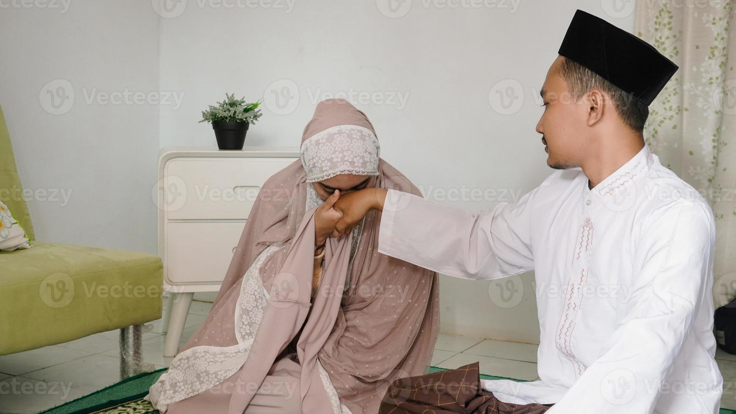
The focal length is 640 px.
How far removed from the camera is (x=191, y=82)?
146 inches

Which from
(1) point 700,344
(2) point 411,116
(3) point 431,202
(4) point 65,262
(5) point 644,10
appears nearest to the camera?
(1) point 700,344

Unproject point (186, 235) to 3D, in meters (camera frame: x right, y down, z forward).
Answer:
(-0.75, 0.12, 2.65)

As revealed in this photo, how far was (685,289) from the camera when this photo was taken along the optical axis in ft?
3.05

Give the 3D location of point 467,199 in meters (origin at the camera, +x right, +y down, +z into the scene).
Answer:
(0.48, -0.04, 3.06)

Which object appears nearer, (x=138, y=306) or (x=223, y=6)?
(x=138, y=306)

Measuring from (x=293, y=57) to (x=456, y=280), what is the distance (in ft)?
4.78

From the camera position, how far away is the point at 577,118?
4.11 ft

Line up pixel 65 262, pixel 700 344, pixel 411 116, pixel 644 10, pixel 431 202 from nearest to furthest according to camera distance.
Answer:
pixel 700 344 < pixel 431 202 < pixel 65 262 < pixel 644 10 < pixel 411 116

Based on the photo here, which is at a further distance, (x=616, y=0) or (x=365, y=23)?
(x=365, y=23)

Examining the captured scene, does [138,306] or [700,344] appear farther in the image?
[138,306]

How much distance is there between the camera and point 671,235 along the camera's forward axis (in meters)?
1.02

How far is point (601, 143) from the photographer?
124cm

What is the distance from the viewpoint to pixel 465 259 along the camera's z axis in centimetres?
156

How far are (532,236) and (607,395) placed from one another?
23.6 inches

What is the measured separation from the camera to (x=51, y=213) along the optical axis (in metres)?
3.11

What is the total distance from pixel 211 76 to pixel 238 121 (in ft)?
3.08

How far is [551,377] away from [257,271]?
34.4 inches

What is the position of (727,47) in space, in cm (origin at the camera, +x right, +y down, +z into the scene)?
(141, -63, 252)

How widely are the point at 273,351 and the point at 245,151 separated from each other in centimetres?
125

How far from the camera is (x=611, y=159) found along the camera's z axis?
125cm

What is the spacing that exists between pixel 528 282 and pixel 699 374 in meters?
1.88

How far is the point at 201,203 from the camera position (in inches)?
105
